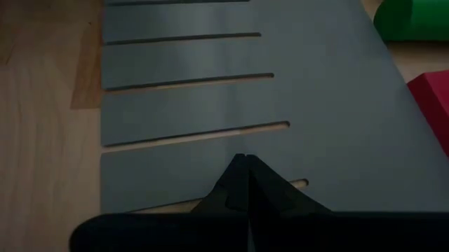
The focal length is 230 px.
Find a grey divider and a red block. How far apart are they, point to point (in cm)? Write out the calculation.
Grey divider: pixel (137, 64), depth ≈ 11.7 cm
Red block: pixel (429, 87), depth ≈ 12.8 cm
Difference across the image ≈ 16.2 cm
Depth difference = 12.8 − 11.7 = 1.1 cm
Distance = √(difference across the image² + depth difference²) = √(16.2² + 1.1²) = 16.2 cm
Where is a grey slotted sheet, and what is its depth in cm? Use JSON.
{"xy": [358, 144], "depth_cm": 11.2}
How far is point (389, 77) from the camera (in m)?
0.131
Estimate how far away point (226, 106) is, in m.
0.115
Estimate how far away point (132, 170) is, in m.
0.097
